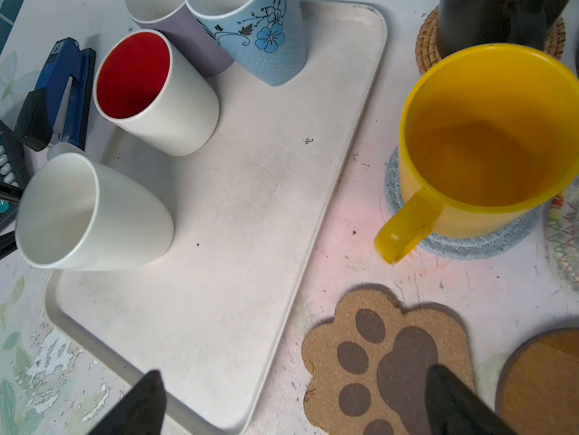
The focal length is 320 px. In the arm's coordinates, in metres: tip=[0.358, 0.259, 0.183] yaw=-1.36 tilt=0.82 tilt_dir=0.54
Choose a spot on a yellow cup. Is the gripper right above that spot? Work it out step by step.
Yellow cup: pixel (498, 114)
Spot straight below the gripper: (360, 337)
Offset right in the image ≈ 0.101 m
Offset up in the image ≈ 0.126 m
Image right, in the arm's axes = (cos(yaw), sin(yaw)) = (cos(-1.36), sin(-1.36)) = (0.209, -0.978)
Image up, in the arm's axes = (-sin(yaw), cos(yaw)) = (0.978, 0.209)
Move = offset right × image right + offset up × image up = 0.101 × (0.209, -0.978) + 0.126 × (0.978, 0.209) = (0.144, -0.072) m
New position = tip + move = (0.358, 0.259) + (0.144, -0.072) = (0.502, 0.187) m
Distance to move = √(0.144² + (-0.072)²) = 0.161 m
Lined up (within 0.02 m)? 0.161 ≥ 0.02, so no
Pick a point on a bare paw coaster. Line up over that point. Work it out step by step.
Bare paw coaster: pixel (370, 355)
Spot straight below the gripper: (360, 337)
Offset right in the image ≈ 0.006 m
Offset up in the image ≈ -0.011 m
Image right, in the arm's axes = (cos(yaw), sin(yaw)) = (cos(-1.36), sin(-1.36)) = (0.209, -0.978)
Image up, in the arm's axes = (-sin(yaw), cos(yaw)) = (0.978, 0.209)
Move = offset right × image right + offset up × image up = 0.006 × (0.209, -0.978) + (-0.011) × (0.978, 0.209) = (-0.010, -0.008) m
New position = tip + move = (0.358, 0.259) + (-0.010, -0.008) = (0.348, 0.251) m
Distance to move = √((-0.010)² + (-0.008)²) = 0.013 m
Lined up already (within 0.02 m)? 0.013 < 0.02, so yes
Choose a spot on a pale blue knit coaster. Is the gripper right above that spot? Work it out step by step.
Pale blue knit coaster: pixel (482, 247)
Spot straight below the gripper: (360, 337)
Offset right in the image ≈ 0.091 m
Offset up in the image ≈ 0.058 m
Image right, in the arm's axes = (cos(yaw), sin(yaw)) = (cos(-1.36), sin(-1.36)) = (0.209, -0.978)
Image up, in the arm's axes = (-sin(yaw), cos(yaw)) = (0.978, 0.209)
Move = offset right × image right + offset up × image up = 0.091 × (0.209, -0.978) + 0.058 × (0.978, 0.209) = (0.076, -0.077) m
New position = tip + move = (0.358, 0.259) + (0.076, -0.077) = (0.434, 0.182) m
Distance to move = √(0.076² + (-0.077)²) = 0.108 m
Lined up (within 0.02 m)? 0.108 ≥ 0.02, so no
